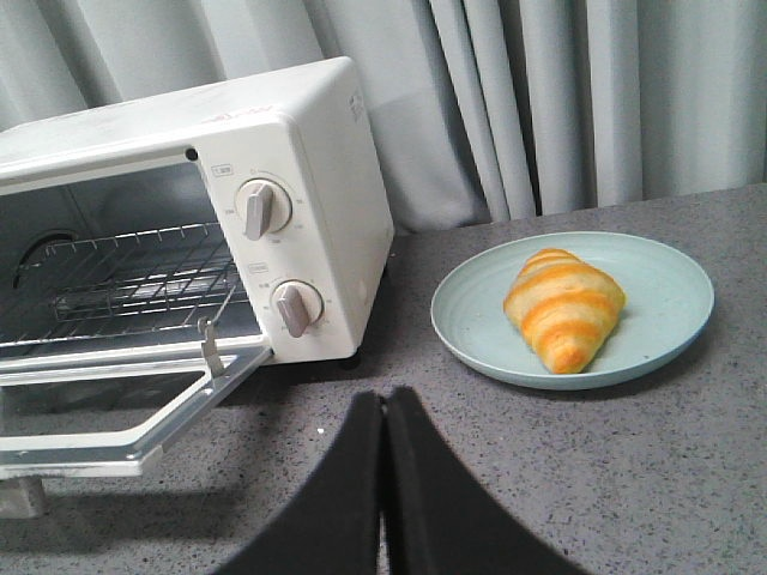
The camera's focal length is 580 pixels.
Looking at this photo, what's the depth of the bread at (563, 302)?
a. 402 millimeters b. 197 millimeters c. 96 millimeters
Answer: a. 402 millimeters
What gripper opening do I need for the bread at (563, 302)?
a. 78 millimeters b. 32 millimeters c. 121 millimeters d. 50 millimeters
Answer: a. 78 millimeters
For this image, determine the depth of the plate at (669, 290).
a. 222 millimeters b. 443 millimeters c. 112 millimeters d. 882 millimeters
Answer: b. 443 millimeters
